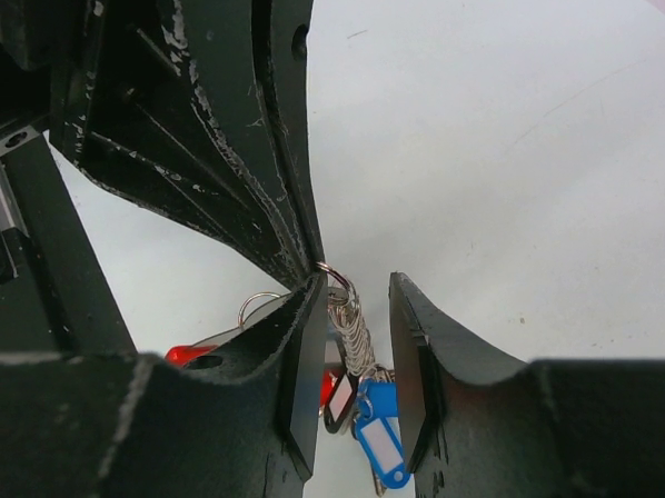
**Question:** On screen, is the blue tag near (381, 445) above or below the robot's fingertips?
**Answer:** The blue tag near (381, 445) appears below the robot's fingertips in the frame.

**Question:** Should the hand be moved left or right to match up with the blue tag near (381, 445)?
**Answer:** I'd say right.

